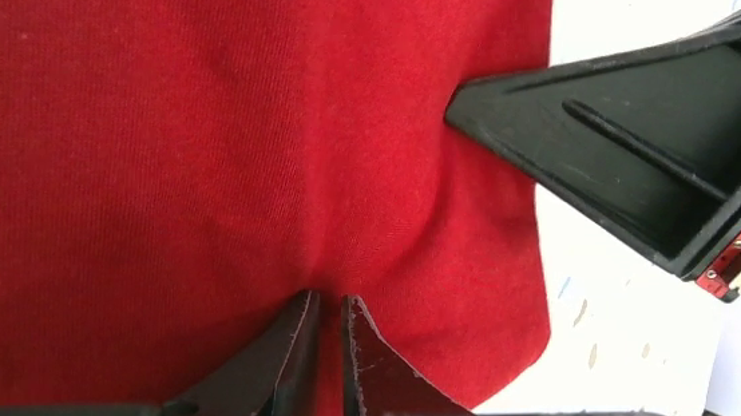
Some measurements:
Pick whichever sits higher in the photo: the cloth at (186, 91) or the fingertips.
the cloth at (186, 91)
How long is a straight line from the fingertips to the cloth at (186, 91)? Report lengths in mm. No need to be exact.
70 mm
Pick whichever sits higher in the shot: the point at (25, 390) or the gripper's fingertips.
the gripper's fingertips
